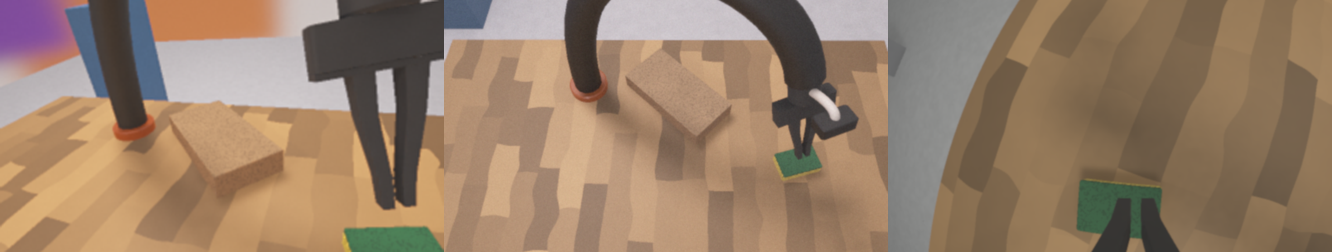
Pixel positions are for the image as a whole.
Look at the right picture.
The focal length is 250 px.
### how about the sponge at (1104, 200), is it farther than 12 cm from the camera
yes

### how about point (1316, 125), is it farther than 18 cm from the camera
yes

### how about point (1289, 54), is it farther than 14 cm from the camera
yes

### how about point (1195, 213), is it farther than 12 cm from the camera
yes

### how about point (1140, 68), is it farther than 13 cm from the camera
yes

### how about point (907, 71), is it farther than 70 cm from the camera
yes

